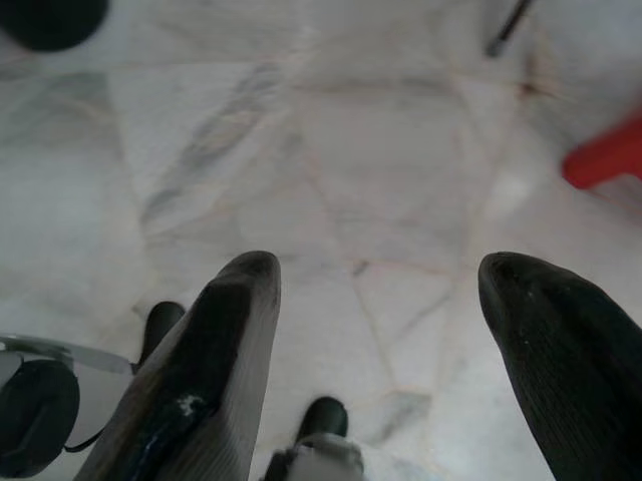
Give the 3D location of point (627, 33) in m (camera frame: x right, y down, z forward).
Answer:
(0.637, -0.414, 0.837)

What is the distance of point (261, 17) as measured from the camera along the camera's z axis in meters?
0.805

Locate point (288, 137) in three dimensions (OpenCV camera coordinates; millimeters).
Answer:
(-53, -174, 729)

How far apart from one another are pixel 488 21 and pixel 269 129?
0.500 metres

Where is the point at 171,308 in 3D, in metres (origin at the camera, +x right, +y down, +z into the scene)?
(-0.239, 0.119, 0.665)

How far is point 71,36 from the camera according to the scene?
0.832m

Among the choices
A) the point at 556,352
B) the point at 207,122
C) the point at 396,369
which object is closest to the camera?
the point at 556,352

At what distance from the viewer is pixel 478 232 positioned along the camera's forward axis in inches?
26.54

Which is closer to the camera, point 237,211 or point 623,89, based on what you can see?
point 237,211

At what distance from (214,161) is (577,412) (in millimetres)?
724

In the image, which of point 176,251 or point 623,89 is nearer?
point 176,251

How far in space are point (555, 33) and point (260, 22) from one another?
1.959 ft

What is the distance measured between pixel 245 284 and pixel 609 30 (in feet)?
3.499

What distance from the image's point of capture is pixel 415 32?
0.810 metres

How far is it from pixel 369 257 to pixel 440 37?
18.93 inches

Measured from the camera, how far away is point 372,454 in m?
0.596

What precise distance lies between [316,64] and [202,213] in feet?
1.184

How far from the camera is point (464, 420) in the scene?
60.3cm

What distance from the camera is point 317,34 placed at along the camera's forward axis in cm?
80.1

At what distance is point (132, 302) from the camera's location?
686 mm

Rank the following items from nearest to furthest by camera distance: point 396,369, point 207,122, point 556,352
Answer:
point 556,352 < point 396,369 < point 207,122

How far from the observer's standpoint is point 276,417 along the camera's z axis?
0.614 m
